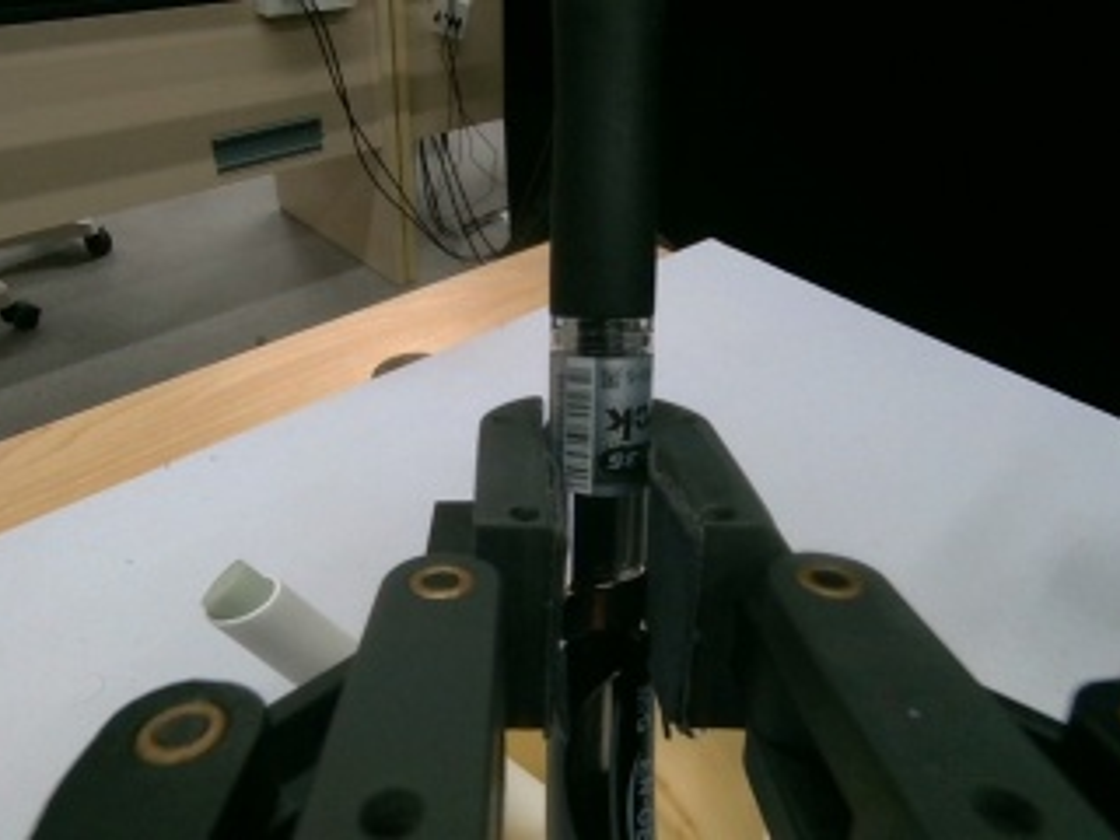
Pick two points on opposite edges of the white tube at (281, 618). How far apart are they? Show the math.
True span ≈ 1.2 cm
Edges: (256, 652), (298, 596)
Span in pixels = √((298 - 256)² + (652 - 596)²) = 70 px
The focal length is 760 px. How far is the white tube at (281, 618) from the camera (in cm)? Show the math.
Distance = focal length · true span / span in pixels = 760 · 1.2 / 70 = 13.0 cm
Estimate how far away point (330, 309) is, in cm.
165.3
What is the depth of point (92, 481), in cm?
37.3
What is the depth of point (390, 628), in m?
0.063
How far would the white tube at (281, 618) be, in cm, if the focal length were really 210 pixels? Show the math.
Distance = focal length · true span / span in pixels = 210 · 1.2 / 70 = 3.6 cm
